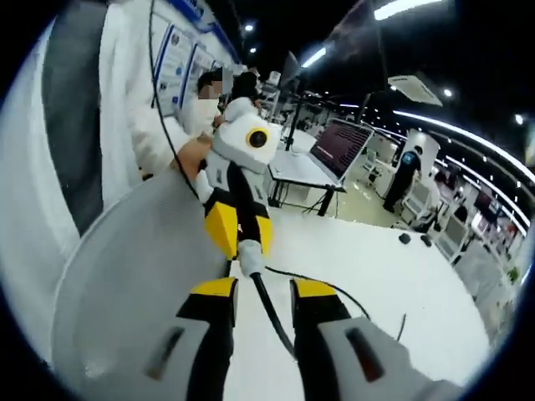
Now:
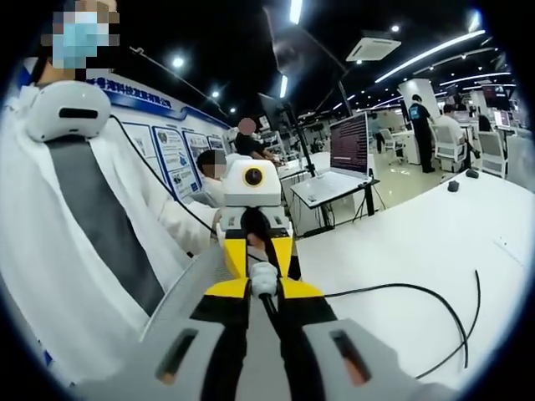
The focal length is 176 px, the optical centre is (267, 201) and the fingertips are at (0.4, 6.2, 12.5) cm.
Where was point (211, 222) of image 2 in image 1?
[178, 149]
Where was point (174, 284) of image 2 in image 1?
[116, 202]
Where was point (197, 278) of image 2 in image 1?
[142, 204]
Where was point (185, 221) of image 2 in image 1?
[152, 135]
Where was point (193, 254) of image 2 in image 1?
[146, 173]
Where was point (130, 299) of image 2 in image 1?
[66, 211]
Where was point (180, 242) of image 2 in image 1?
[137, 155]
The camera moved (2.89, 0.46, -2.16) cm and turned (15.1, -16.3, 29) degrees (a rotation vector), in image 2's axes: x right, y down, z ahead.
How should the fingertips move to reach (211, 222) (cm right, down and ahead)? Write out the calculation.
Match in image 1: (178, 149)
Lens distortion: too large to triangulate
Estimated depth: about 31.0 cm
Right of the camera: about -10.3 cm
Down from the camera: about 3.9 cm
Offset = (right, down, depth) - fingertips = (-10.3, 3.9, 31.0) - (0.4, 6.2, 12.5) = (-10.7, -2.3, 18.5) cm
Between the fingers? no
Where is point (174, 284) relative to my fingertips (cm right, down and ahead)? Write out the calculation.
Match in image 1: (116, 202)
Lens distortion: too large to triangulate
Estimated depth: about 19.7 cm
Right of the camera: about -12.7 cm
Down from the camera: about 11.4 cm
Offset = (right, down, depth) - fingertips = (-12.7, 11.4, 19.7) - (0.4, 6.2, 12.5) = (-13.1, 5.2, 7.2) cm
Between the fingers? no
